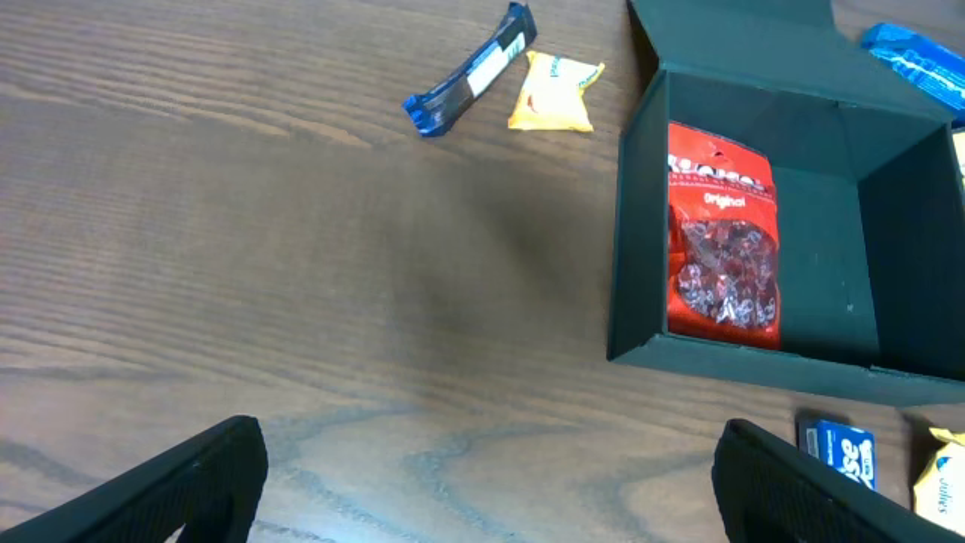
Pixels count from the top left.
**The gripper needs to line up with the red bag at (721, 288); what side-to-side move does that take? (Unit: centimetres) Tell me briefly.**
14.7 cm to the right.

**Say the depth of the red bag at (721, 288). (Unit: centimetres) Tell me briefly.**
About 30.6 cm.

**left/right distance from the fingertips to the dark blue snack packet at (433, 107)
(Unit: centimetres) Tell me briefly.**
That's 3.9 cm to the left.

**Measure how far the yellow bag at (551, 110) is from the gripper's fingertips. (Unit: centimetres) Tell me briefly.**
About 31.3 cm.

